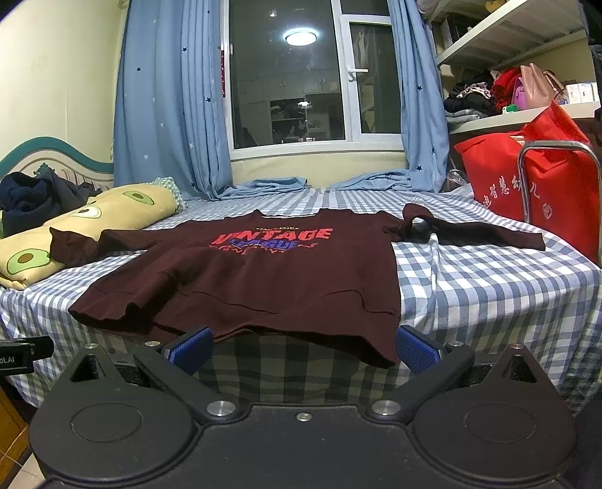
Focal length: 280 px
[INFO] depth of the point at (399, 58): 1.3 m
[INFO] farther of the point at (414, 271) and the point at (380, 340): the point at (414, 271)
[INFO] Euclidean the point at (152, 134)–the point at (414, 271): 1.9 m
[INFO] nearer of the point at (152, 134) and the point at (443, 120): the point at (443, 120)
[INFO] dist the point at (380, 340) to the point at (87, 172): 2.0 m
[INFO] the point at (200, 252) depth value: 0.4 m
[INFO] camera depth of the point at (87, 172): 1.4 m
